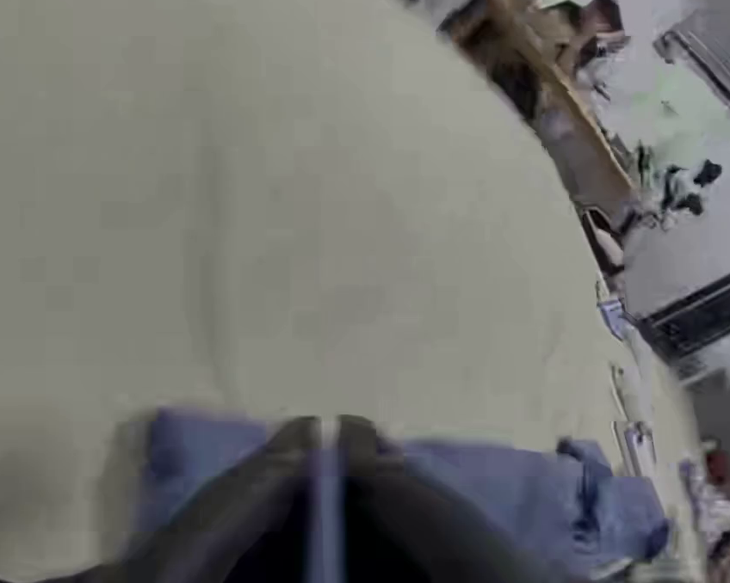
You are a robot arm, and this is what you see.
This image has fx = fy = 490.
> Depth estimate for the spot at pixel (x=545, y=58), please. A rough figure will do.
1.7 metres
> Depth estimate for the spot at pixel (x=678, y=132), please. A rough figure will do.
4.4 metres
> Depth estimate for the spot at pixel (x=351, y=166), please. A rough figure will do.
0.4 metres
> Depth estimate for the spot at pixel (x=386, y=414), please. A rough figure will do.
0.3 metres
